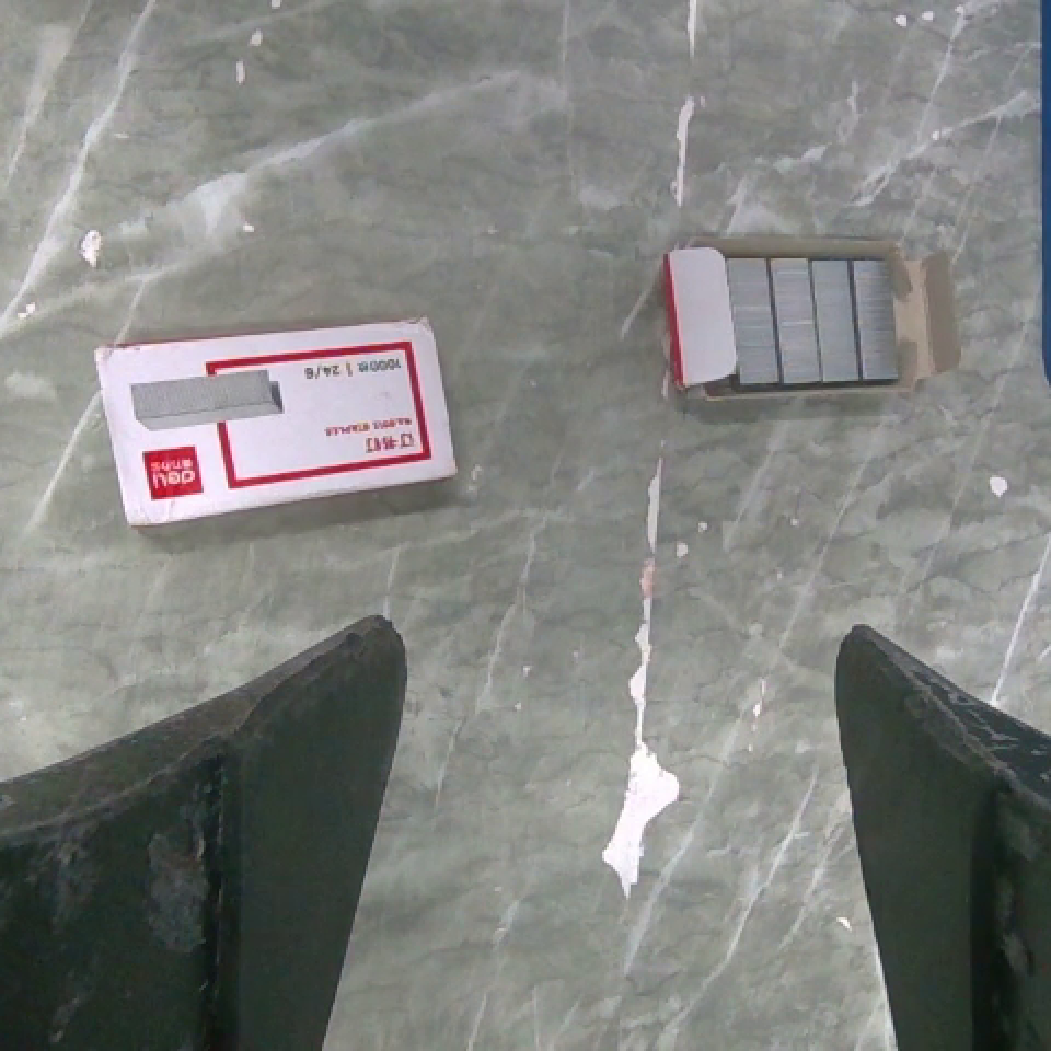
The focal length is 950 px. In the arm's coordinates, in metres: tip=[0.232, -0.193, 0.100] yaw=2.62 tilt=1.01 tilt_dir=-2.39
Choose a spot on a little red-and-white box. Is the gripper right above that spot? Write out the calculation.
Little red-and-white box: pixel (272, 417)
Spot straight below the gripper: (472, 620)
Offset right in the image ≈ -0.048 m
Offset up in the image ≈ 0.044 m
Image right, in the arm's axes = (cos(yaw), sin(yaw)) = (cos(2.62), sin(2.62)) = (-0.867, 0.498)
Image up, in the arm's axes = (-sin(yaw), cos(yaw)) = (-0.498, -0.867)
Move = offset right × image right + offset up × image up = -0.048 × (-0.867, 0.498) + 0.044 × (-0.498, -0.867) = (0.020, -0.062) m
Goal = tip + move = (0.232, -0.193) + (0.020, -0.062) = (0.252, -0.255) m
Length of the move = √(0.020² + (-0.062)²) = 0.065 m
Lined up (within 0.02 m)? 0.065 ≥ 0.02, so no
